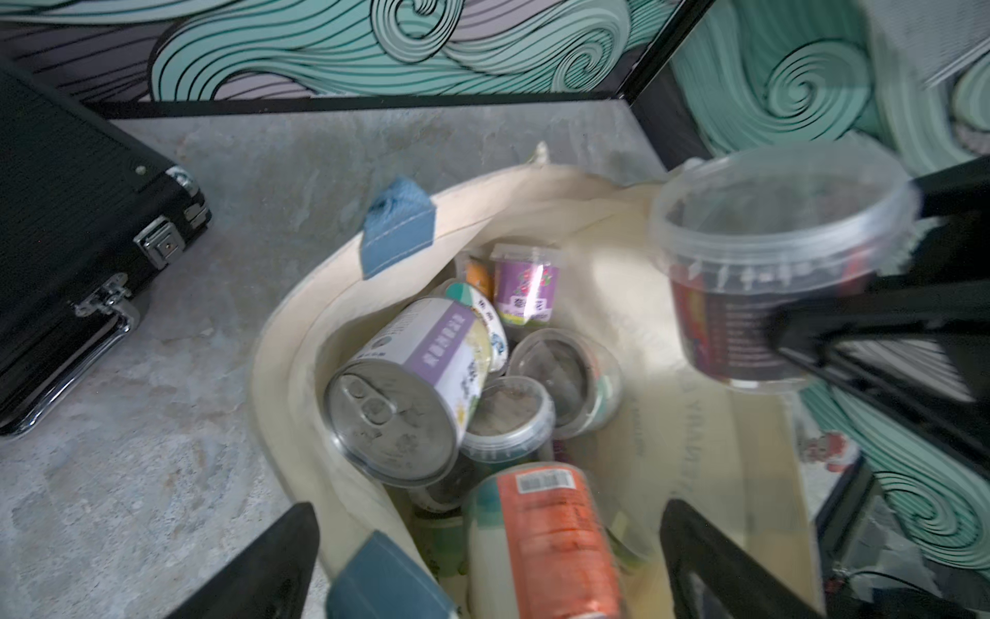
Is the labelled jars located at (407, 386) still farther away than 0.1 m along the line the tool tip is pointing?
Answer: nope
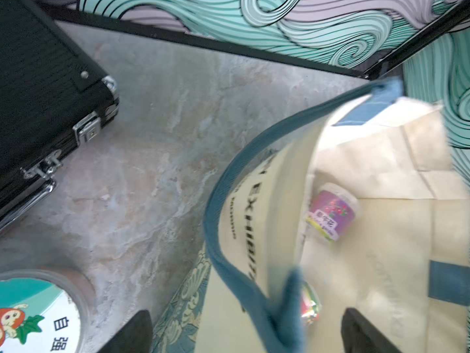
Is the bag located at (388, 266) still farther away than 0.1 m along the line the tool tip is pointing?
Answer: yep
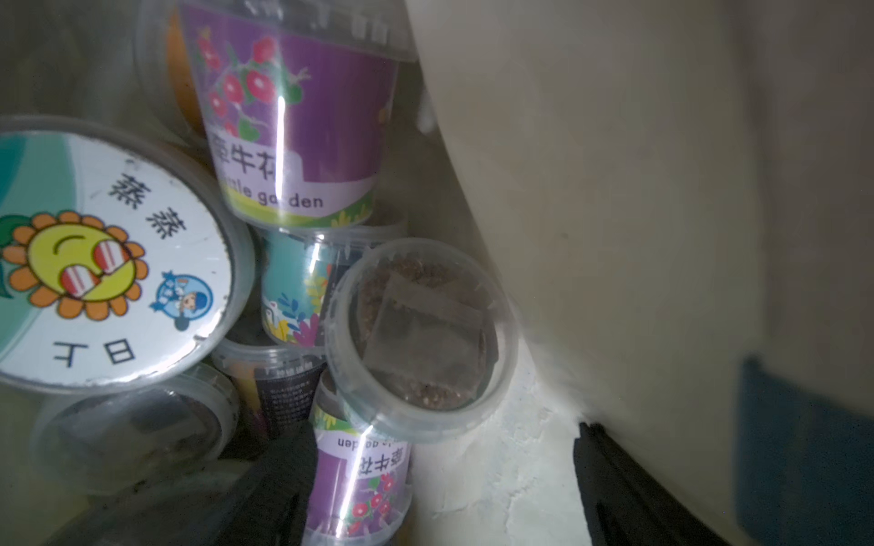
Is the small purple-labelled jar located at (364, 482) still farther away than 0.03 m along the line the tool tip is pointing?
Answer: nope
